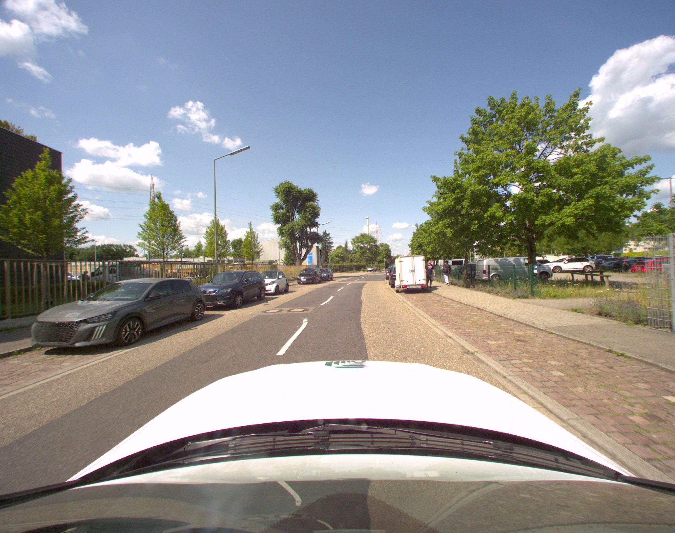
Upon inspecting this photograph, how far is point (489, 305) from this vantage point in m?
8.46

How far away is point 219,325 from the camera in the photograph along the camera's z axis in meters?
7.20

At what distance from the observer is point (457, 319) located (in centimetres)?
710

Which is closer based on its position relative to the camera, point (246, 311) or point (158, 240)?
point (246, 311)

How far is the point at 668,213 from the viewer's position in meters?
18.0

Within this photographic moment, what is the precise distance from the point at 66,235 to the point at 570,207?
744 inches

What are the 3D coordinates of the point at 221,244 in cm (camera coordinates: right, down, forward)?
(-894, -149, 1868)

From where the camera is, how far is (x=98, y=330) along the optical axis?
5160mm

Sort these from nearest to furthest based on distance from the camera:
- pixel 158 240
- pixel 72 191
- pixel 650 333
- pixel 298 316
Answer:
1. pixel 650 333
2. pixel 298 316
3. pixel 72 191
4. pixel 158 240

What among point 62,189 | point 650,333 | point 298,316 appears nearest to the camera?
point 650,333

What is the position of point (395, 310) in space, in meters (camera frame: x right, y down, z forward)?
(1.85, 1.57, 8.81)

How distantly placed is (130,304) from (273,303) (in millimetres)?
6078

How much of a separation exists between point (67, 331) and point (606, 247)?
3984cm

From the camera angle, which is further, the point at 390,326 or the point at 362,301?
the point at 362,301

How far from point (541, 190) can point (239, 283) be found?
13316 millimetres

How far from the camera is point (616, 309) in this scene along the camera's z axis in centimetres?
620

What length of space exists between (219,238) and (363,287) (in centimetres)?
1117

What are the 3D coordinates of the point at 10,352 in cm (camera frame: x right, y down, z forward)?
(-661, 171, 503)

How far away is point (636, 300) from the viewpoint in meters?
6.78

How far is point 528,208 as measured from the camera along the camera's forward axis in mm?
10927

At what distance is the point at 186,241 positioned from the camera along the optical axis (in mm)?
14673

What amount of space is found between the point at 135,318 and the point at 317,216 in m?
31.2

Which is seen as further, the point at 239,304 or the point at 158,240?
the point at 158,240
